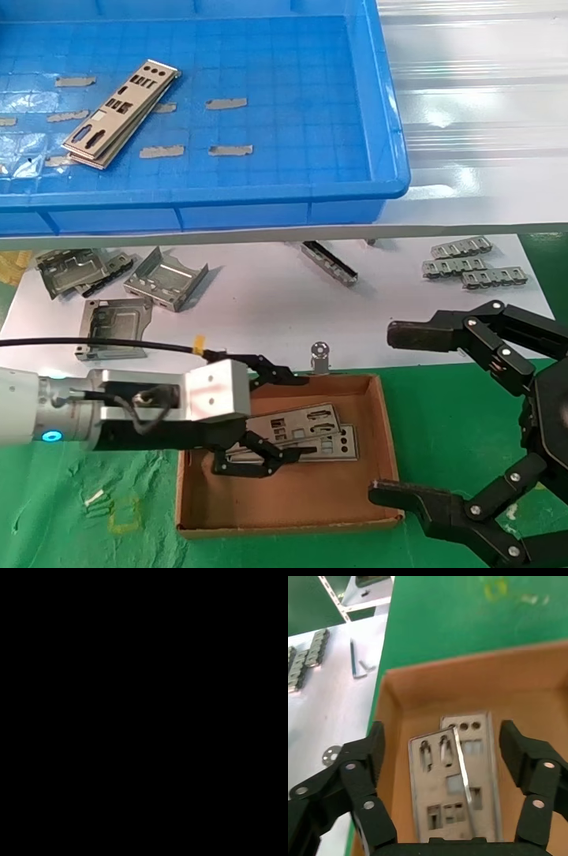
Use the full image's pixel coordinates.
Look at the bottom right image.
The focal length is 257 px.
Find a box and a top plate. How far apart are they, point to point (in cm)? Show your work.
Box: pixel (504, 674), depth ≈ 23.5 cm
Top plate: pixel (442, 781), depth ≈ 21.5 cm
Difference in the image plane ≈ 11.0 cm
Depth difference = 23.5 - 21.5 = 2.0 cm
Distance = √(difference in the image plane² + depth difference²) = √(11.0² + 2.0²) = 11.2 cm
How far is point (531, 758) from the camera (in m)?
0.120
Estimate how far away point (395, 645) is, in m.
0.349
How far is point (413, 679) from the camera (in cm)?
24.8
